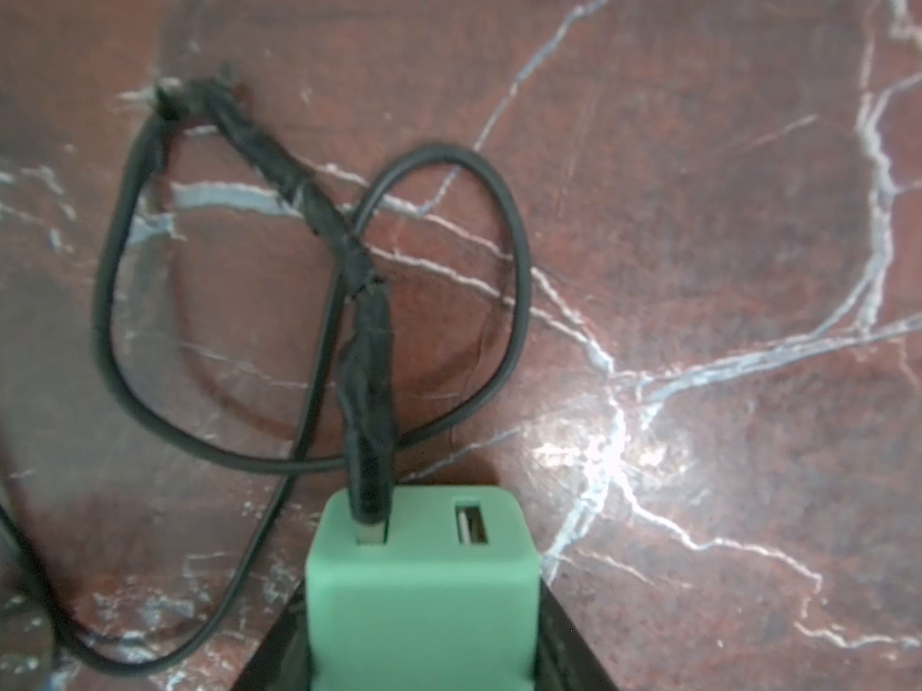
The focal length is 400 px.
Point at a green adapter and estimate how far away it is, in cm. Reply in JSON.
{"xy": [423, 604], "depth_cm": 6.7}
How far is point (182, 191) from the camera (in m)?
0.077
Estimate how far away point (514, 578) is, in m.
0.067
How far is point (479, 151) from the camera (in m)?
0.075
